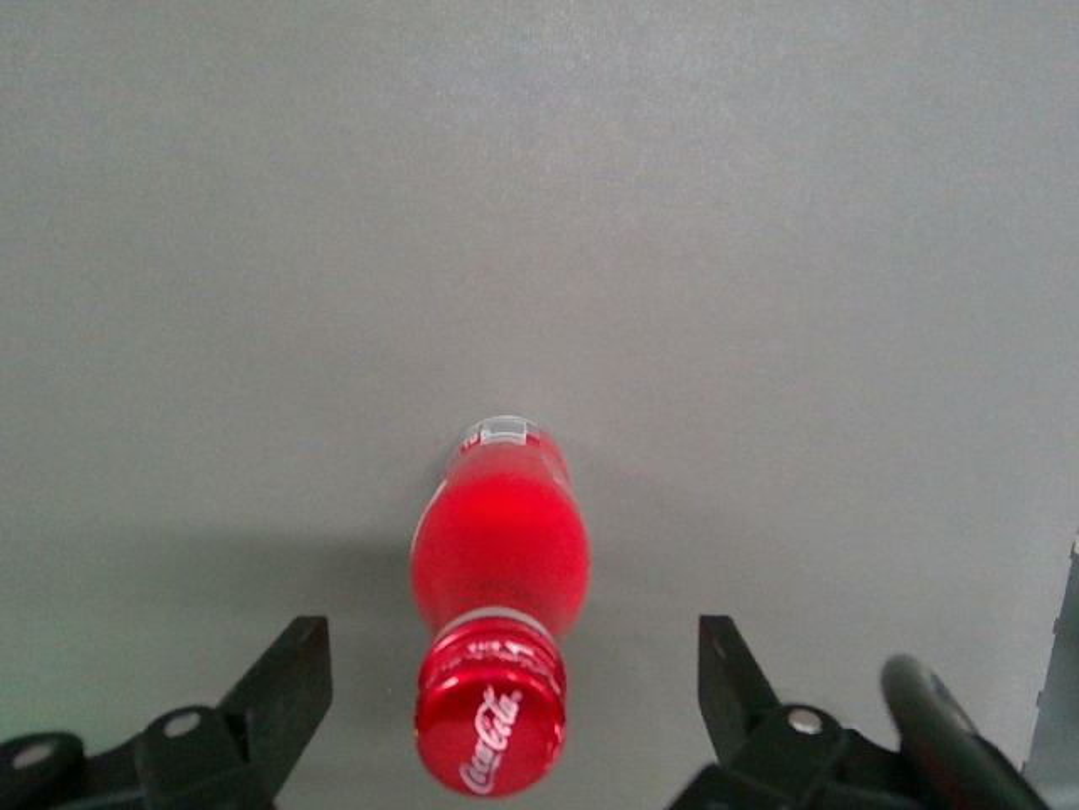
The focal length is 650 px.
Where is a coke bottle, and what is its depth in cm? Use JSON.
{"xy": [499, 547], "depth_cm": 16.9}
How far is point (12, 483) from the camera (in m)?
0.277
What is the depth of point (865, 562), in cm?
30.9
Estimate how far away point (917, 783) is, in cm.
8.7
